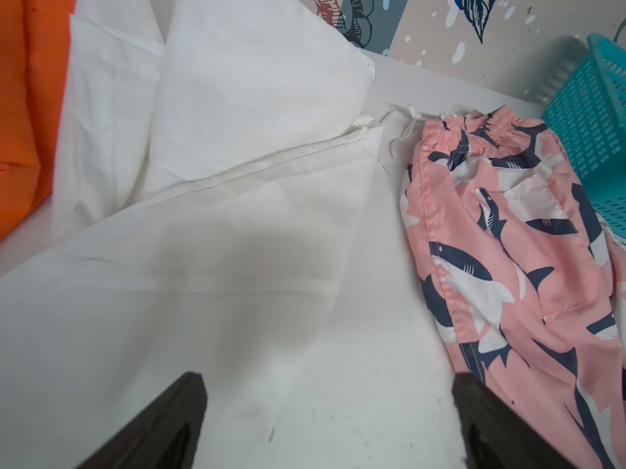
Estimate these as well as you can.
Is the waistband at (467, 122) at a distance of less than 20 centimeters from the tips of the gripper fingers? (yes/no)
No
Which way is the white shorts at (220, 118) from the hand, and how far along each of the hand's axes? Give it in centimetres. Answer in a sentence.
Move 9.0 centimeters to the left, 6.5 centimeters up and 17.2 centimeters forward.
